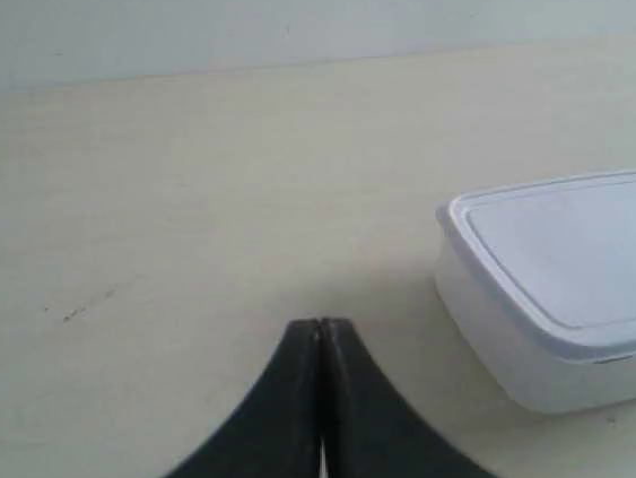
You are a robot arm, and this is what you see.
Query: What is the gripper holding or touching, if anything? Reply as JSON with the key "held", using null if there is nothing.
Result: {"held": null}
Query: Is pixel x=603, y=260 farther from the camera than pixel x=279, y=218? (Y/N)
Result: N
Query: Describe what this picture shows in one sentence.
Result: A dark gripper points over a pale, mostly bare surface with a white lidded box at the right, partly cut off by the edge of the photo.
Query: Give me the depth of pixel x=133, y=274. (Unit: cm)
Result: 37.7 cm
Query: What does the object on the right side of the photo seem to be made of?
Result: Probably plastic
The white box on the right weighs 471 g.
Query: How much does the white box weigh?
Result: 471 g
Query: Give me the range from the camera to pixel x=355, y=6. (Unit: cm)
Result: 64.6 cm
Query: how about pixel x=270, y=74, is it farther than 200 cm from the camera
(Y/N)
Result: N
